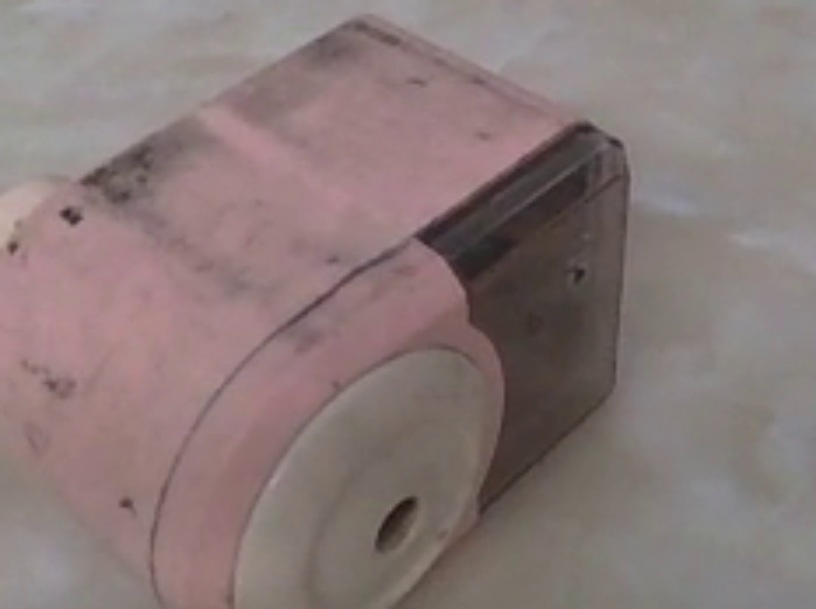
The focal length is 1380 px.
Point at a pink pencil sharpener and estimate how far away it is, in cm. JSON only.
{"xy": [281, 344], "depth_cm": 17.0}
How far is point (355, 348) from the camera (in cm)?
17.1
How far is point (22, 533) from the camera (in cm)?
21.9
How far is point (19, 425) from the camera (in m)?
0.188
